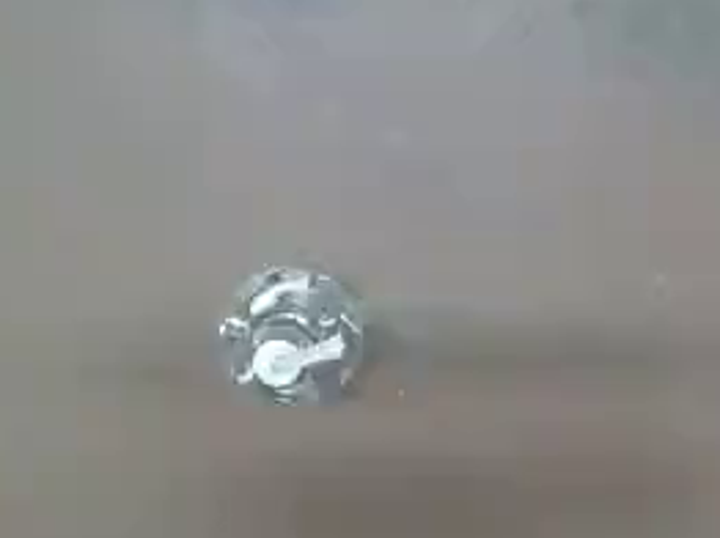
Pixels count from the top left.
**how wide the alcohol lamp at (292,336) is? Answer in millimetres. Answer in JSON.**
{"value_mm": 81}

